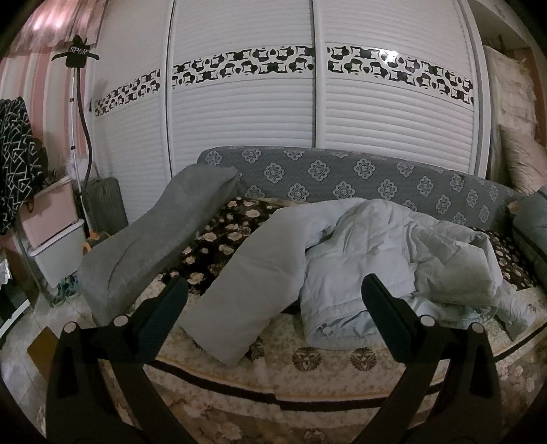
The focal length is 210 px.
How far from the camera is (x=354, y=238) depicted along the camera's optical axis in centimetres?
41.5

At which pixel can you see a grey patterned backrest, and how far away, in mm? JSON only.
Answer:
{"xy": [341, 178], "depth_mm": 837}

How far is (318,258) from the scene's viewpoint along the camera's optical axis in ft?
1.309

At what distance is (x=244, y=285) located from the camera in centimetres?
38.6

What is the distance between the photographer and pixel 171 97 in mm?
1071

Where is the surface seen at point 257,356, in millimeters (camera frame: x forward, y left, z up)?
(288, 26, -218)

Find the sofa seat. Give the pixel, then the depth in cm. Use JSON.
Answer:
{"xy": [212, 239], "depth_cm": 59.1}

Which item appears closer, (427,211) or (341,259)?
(341,259)

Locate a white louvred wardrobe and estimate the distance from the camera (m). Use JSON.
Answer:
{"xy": [239, 113], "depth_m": 1.063}

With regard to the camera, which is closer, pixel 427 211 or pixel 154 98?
pixel 427 211

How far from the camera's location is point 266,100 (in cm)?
100.2

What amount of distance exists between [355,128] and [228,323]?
98.2cm

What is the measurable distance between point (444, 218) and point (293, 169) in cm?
74.9

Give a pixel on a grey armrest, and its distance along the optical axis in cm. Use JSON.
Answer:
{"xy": [154, 232], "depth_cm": 53.9}

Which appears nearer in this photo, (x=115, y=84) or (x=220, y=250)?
(x=220, y=250)

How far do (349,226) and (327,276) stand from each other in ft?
0.541

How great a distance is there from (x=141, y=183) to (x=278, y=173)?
119.4 centimetres

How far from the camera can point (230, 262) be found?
0.446 metres

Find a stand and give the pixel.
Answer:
(78,104)

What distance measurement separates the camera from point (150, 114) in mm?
1147

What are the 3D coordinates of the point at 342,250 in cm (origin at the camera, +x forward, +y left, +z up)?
(39.8, -13.3, -6.0)

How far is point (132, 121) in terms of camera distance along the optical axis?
119.0 cm

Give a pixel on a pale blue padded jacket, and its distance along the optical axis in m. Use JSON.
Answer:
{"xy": [369, 253], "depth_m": 0.360}
